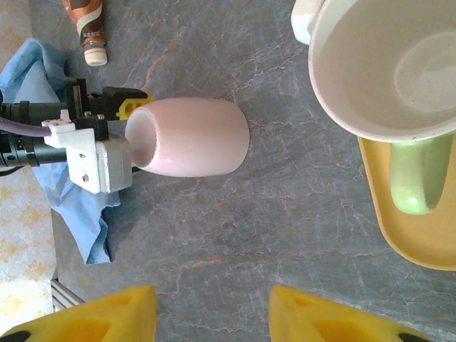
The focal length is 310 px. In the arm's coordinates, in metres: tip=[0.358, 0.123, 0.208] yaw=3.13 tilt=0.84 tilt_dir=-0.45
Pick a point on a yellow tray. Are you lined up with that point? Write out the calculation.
Yellow tray: pixel (426, 240)
Where the gripper would land if lowered vertically: (390, 211)
Error right in the image ~ 0.023 m
Error up in the image ~ -0.018 m
Image right, in the arm's axes = (cos(yaw), sin(yaw)) = (cos(3.13), sin(3.13)) = (-1.000, 0.012)
Image up, in the arm's axes = (-sin(yaw), cos(yaw)) = (-0.012, -1.000)
Move = error right * image right + error up * image up = 0.023 * (-1.000, 0.012) + (-0.018) * (-0.012, -1.000) = (-0.023, 0.018) m
Goal = tip + move = (0.358, 0.123) + (-0.023, 0.018) = (0.335, 0.141) m
Distance to move = sqrt((-0.023)**2 + 0.018**2) = 0.029 m
Lined up (within 0.02 m)? 0.029 >= 0.02, so no
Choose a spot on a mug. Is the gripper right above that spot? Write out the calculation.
Mug: pixel (182, 137)
Where the gripper would land if lowered vertically: (390, 211)
Error right in the image ~ -0.146 m
Error up in the image ~ 0.054 m
Image right, in the arm's axes = (cos(yaw), sin(yaw)) = (cos(3.13), sin(3.13)) = (-1.000, 0.012)
Image up, in the arm's axes = (-sin(yaw), cos(yaw)) = (-0.012, -1.000)
Move = error right * image right + error up * image up = -0.146 * (-1.000, 0.012) + 0.054 * (-0.012, -1.000) = (0.145, -0.056) m
Goal = tip + move = (0.358, 0.123) + (0.145, -0.056) = (0.503, 0.067) m
Distance to move = sqrt(0.145**2 + (-0.056)**2) = 0.155 m
Lined up (within 0.02 m)? 0.155 >= 0.02, so no
